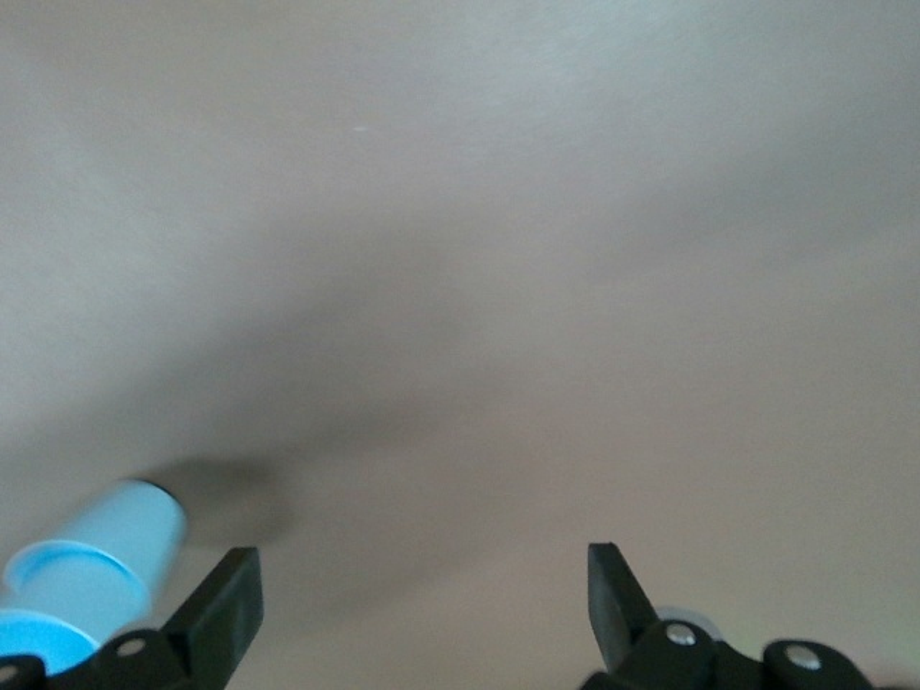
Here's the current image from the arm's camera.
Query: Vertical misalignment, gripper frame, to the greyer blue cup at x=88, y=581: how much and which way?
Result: 8.5 cm down
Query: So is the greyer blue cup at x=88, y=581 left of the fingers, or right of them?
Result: left
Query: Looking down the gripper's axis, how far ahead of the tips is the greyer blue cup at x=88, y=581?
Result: 13.2 cm
